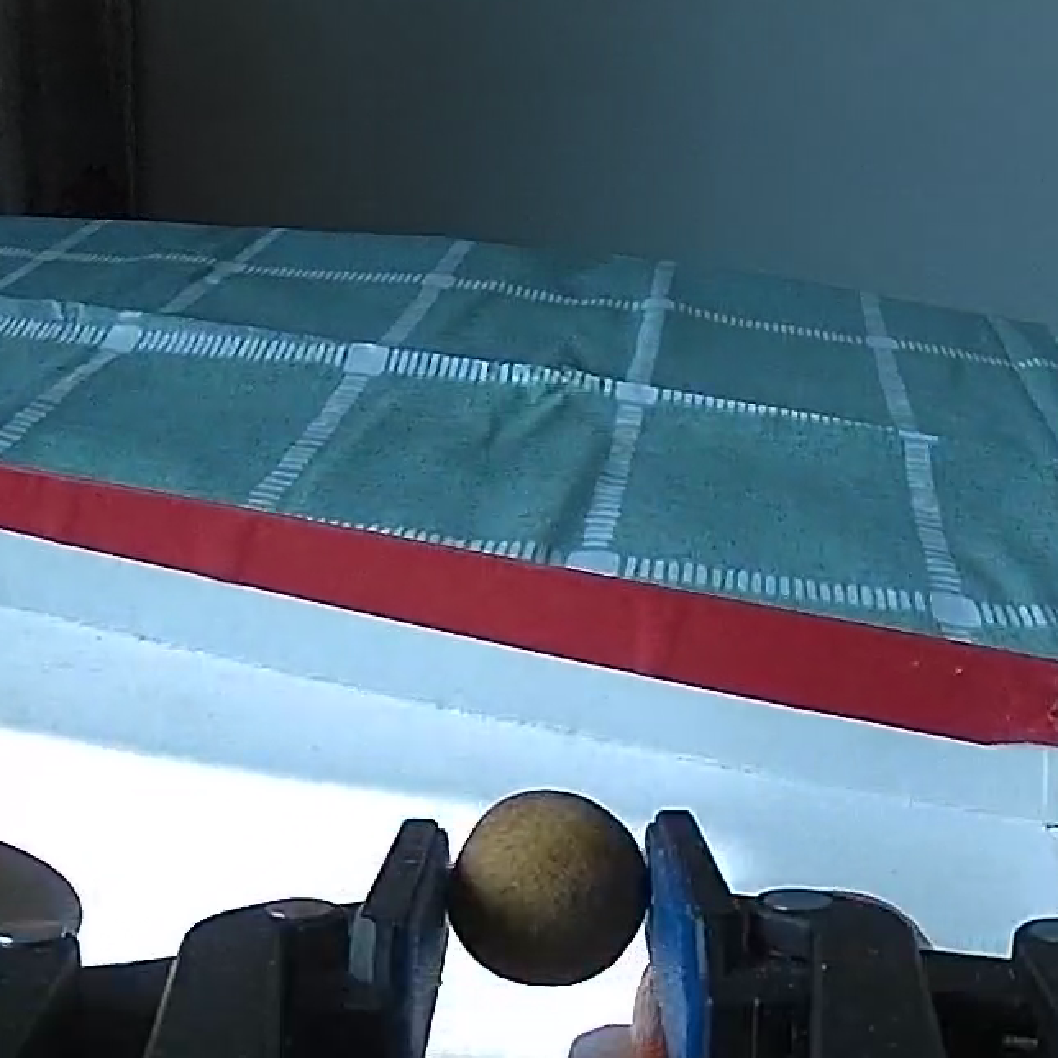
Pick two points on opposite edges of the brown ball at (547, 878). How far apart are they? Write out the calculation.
Real size ≈ 2.3 cm
Opposite edges: (547, 789), (547, 986)
Size in pixels = 986 - 789 = 197 px
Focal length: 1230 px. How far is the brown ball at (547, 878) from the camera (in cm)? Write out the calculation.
Depth = focal length * real size / size in pixels = 1230 * 2.3 / 197 = 14.4 cm
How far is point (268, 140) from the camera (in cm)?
119.5
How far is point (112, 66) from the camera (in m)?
1.191
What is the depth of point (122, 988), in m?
0.090
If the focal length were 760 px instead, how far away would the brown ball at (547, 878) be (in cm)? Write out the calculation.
Depth = focal length * real size / size in pixels = 760 * 2.3 / 197 = 8.9 cm
